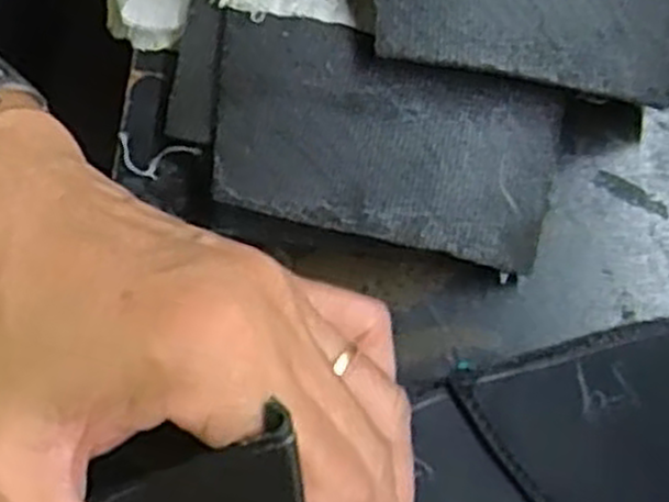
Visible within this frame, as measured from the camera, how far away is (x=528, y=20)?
0.864ft

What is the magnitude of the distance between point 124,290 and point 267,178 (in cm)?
9.6

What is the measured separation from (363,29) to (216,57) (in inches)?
1.90

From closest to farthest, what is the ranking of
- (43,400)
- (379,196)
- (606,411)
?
(43,400)
(606,411)
(379,196)

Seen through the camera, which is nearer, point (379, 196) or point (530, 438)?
point (530, 438)

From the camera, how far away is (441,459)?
23.1cm

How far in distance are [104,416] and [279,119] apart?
121mm

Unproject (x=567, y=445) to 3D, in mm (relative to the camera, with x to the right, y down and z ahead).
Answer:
(58, 48, 223)

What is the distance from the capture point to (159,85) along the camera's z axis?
11.84 inches

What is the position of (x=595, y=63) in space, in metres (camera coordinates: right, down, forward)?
(0.080, -0.058, 0.270)

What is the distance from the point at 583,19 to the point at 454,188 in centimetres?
6.6

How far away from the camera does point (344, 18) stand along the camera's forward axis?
27.7 cm

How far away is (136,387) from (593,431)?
114 mm

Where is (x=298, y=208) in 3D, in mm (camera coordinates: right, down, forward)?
(-11, -13, 263)

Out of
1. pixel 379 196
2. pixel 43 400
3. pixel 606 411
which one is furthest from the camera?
pixel 379 196

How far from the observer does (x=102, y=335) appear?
175mm

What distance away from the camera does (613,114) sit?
0.292 meters

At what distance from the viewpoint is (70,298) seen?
0.178 m

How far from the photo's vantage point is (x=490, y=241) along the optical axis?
267mm

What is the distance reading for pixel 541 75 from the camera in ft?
0.870

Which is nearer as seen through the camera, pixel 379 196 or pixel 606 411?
pixel 606 411

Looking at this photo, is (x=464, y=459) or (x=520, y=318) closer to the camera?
(x=464, y=459)
